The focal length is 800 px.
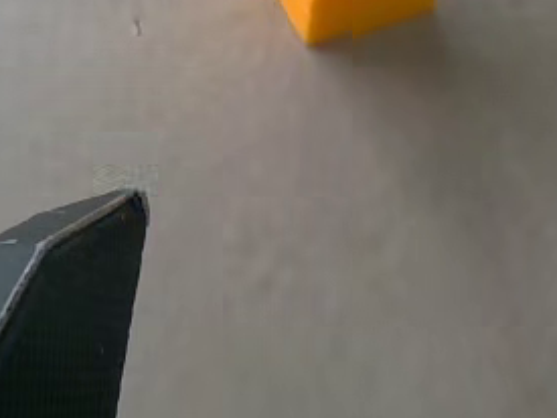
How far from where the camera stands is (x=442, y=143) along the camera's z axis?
15.7 centimetres

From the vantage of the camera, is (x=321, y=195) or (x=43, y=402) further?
(x=321, y=195)

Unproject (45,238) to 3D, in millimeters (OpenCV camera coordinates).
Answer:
(-22, 3, 77)

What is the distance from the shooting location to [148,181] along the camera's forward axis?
14.8cm

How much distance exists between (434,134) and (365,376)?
5.2cm

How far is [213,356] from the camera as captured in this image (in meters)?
0.132

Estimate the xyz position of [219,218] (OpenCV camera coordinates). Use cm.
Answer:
(-1.0, 0.2, 14.5)

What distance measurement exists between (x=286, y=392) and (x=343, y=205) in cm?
3.7

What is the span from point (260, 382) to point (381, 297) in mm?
26

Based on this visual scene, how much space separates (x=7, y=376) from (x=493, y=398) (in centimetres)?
9.0

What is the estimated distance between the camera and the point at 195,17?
0.168 meters

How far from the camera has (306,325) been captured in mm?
137

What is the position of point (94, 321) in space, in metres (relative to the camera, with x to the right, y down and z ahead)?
(-0.019, 0.011, 0.084)

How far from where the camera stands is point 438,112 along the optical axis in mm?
161

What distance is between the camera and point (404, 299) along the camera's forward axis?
0.141 meters

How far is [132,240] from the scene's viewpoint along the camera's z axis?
97 mm

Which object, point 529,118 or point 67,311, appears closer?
point 67,311

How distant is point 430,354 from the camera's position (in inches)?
5.36

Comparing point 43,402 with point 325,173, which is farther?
point 325,173

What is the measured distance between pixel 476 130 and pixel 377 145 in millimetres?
21

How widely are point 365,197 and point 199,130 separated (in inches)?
1.34
